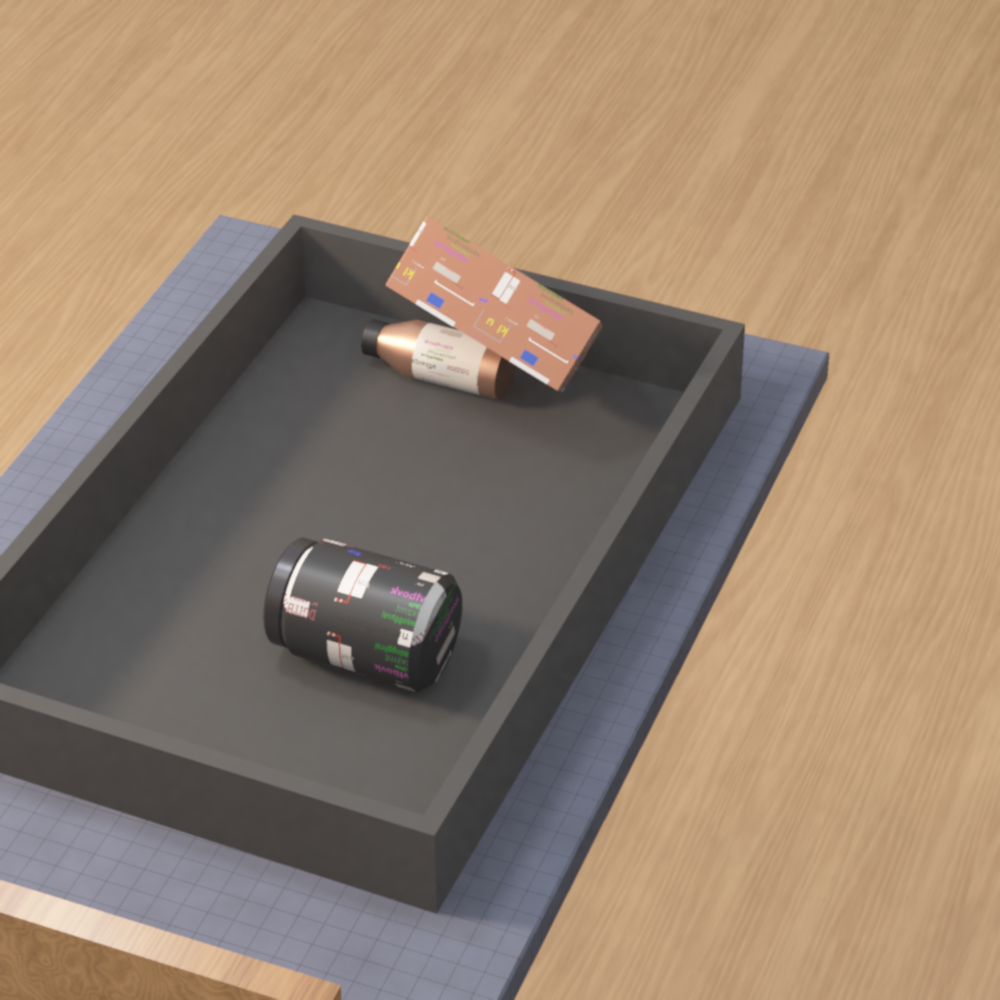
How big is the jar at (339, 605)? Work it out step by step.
Physical size ~ 14.1 cm
Edges: (268, 585), (456, 639)
Size in pixels = sqrt((456 - 268)**2 + (639 - 585)**2) = 196 px
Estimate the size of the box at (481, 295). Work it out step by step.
Physical size ~ 15.8 cm
Edges: (406, 250), (582, 357)
Size in pixels = sqrt((582 - 406)**2 + (357 - 250)**2) = 206 px
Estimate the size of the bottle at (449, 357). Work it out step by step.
Physical size ~ 12.7 cm
Edges: (363, 335), (513, 374)
Size in pixels = sqrt((513 - 363)**2 + (374 - 335)**2) = 155 px
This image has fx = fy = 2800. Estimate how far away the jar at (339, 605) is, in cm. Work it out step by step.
Distance = focal length * physical size / size in pixels = 2800 * 14.1 / 196 = 201.4 cm
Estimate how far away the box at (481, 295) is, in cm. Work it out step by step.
Distance = focal length * physical size / size in pixels = 2800 * 15.8 / 206 = 214.8 cm
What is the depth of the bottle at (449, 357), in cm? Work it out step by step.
Distance = focal length * physical size / size in pixels = 2800 * 12.7 / 155 = 229.4 cm
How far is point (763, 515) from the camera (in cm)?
355.9
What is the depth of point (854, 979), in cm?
297.5
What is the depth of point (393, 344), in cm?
226.3
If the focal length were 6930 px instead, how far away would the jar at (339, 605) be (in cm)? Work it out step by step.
Distance = focal length * physical size / size in pixels = 6930 * 14.1 / 196 = 498.5 cm
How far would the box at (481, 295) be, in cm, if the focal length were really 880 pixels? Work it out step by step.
Distance = focal length * physical size / size in pixels = 880 * 15.8 / 206 = 67.5 cm
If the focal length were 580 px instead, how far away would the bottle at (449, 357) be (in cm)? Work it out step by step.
Distance = focal length * physical size / size in pixels = 580 * 12.7 / 155 = 47.5 cm
